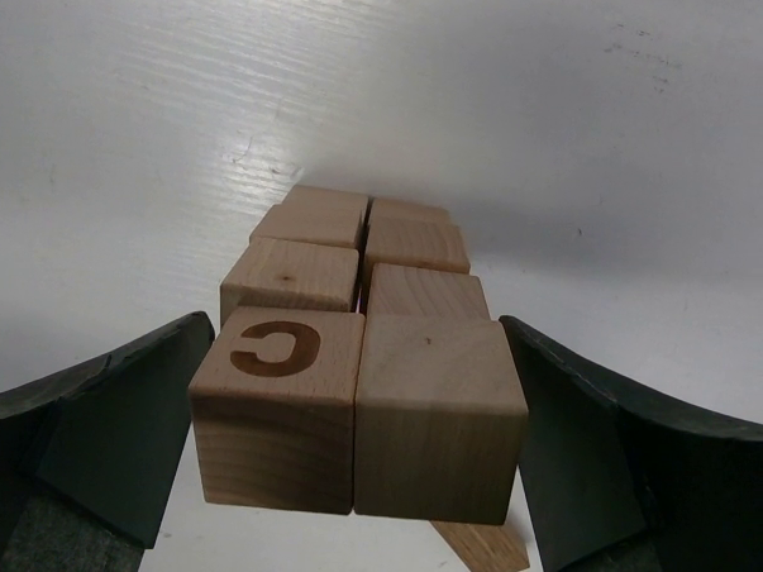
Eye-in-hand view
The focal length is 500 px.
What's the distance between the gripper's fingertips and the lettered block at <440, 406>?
The lettered block at <440, 406> is 7 centimeters away.
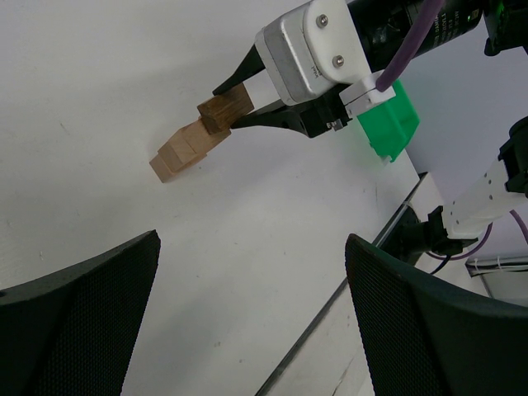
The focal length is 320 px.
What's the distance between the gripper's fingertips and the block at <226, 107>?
The block at <226, 107> is 19 centimeters away.
